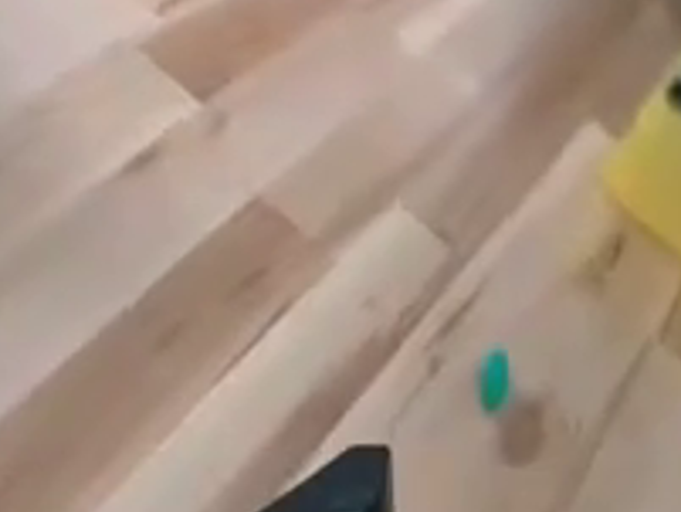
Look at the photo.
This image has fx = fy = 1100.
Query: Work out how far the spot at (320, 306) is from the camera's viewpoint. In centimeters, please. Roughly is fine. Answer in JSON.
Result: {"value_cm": 46}
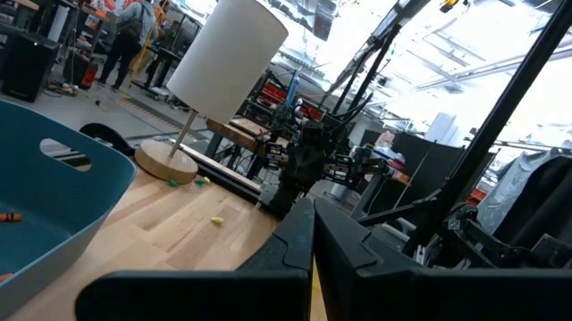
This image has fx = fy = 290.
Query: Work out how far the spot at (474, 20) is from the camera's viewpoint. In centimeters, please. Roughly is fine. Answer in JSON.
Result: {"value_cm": 331}
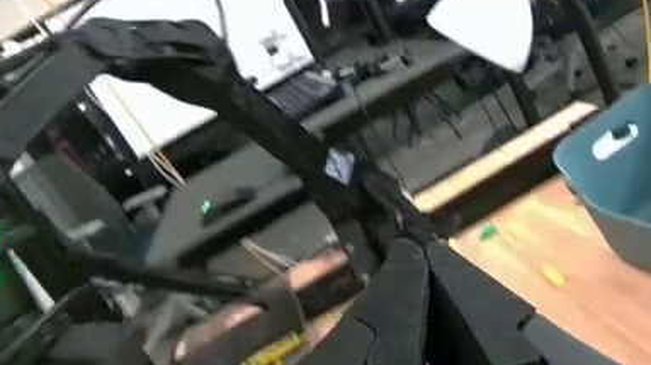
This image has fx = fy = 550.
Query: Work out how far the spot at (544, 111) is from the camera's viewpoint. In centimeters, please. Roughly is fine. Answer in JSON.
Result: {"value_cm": 322}
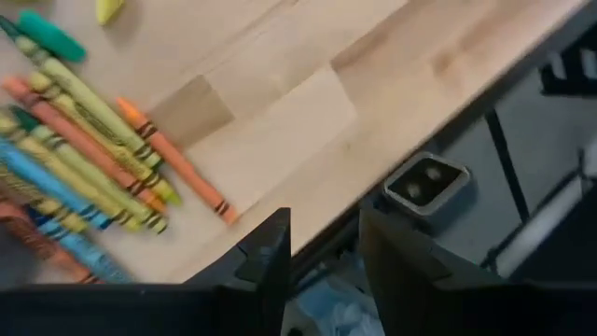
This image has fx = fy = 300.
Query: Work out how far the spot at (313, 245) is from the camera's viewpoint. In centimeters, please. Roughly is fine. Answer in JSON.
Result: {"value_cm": 22}
